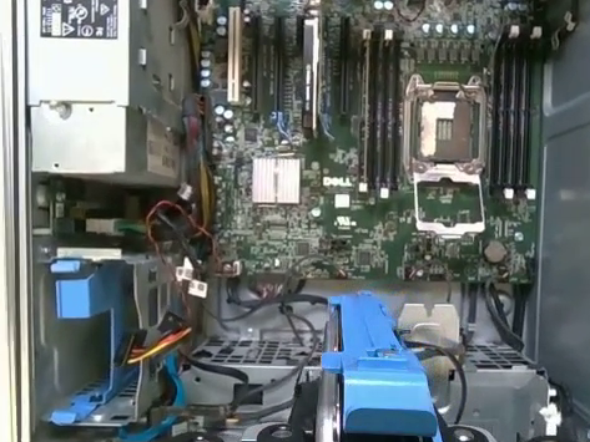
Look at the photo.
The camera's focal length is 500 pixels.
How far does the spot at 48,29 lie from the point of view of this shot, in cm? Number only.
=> 33.6
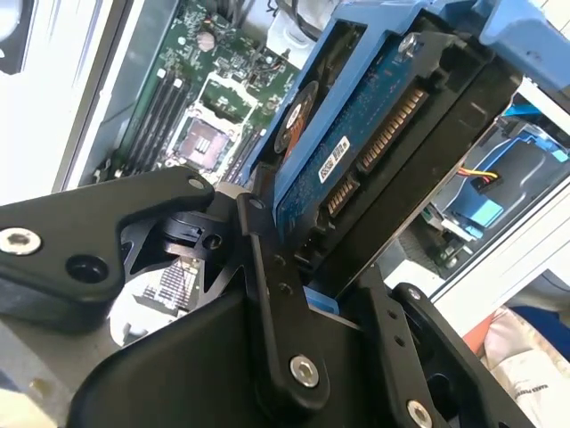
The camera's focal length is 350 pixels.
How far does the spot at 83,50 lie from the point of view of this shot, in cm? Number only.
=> 43.1
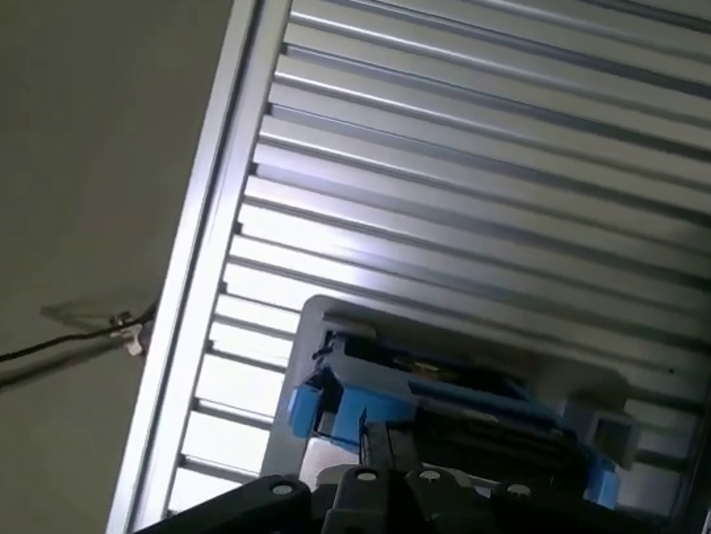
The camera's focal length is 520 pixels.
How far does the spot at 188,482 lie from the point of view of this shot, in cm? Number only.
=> 33.7
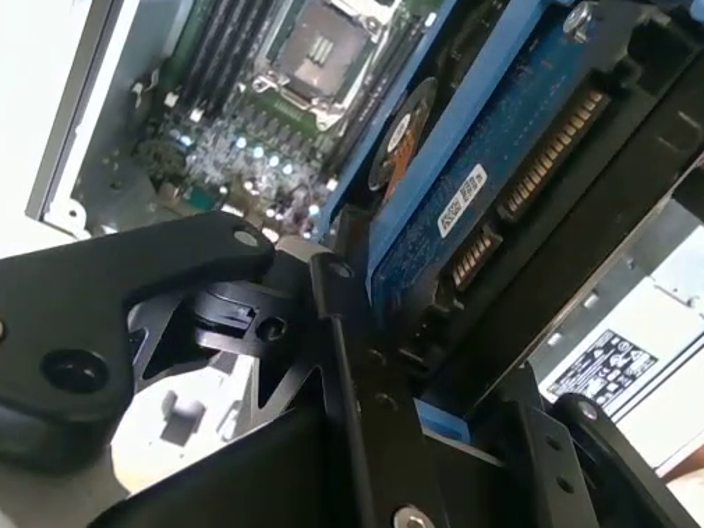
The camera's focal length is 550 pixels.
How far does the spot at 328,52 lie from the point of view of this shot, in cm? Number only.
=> 42.3
